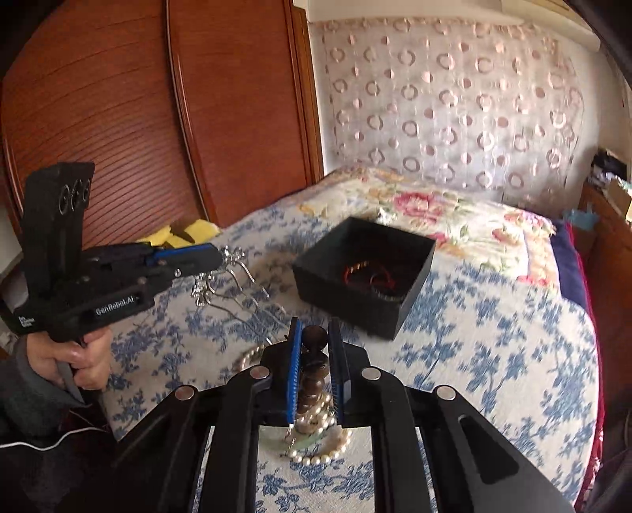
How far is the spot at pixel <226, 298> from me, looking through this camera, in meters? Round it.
0.32
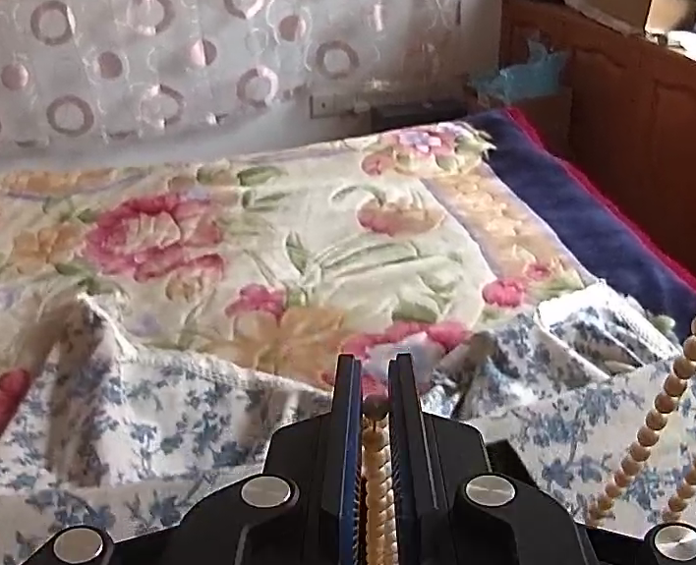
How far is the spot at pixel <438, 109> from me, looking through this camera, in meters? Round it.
2.09
